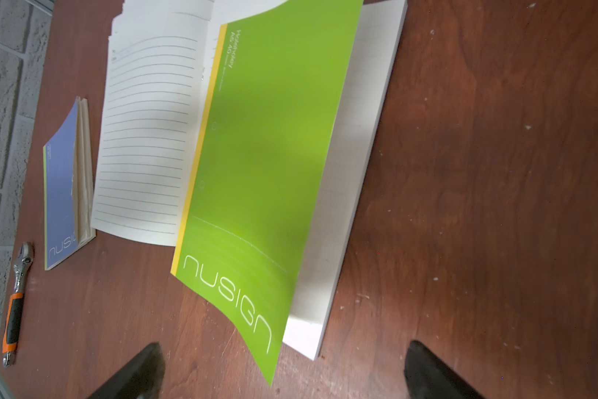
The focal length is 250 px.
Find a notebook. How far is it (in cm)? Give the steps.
Location: (66, 150)
Opposite edges: (68, 114), (70, 255)
Apparent size = √((70 − 68)² + (255 − 114)²) = 141 px
Physical size ≈ 21.4 cm
Distance from the camera = focal length × physical size / apparent size = 250 × 21.4 / 141 = 37.9 cm
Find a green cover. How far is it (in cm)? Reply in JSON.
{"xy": [286, 49], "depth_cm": 16.5}
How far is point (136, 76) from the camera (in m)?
0.268
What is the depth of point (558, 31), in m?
0.116
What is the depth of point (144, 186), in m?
0.250
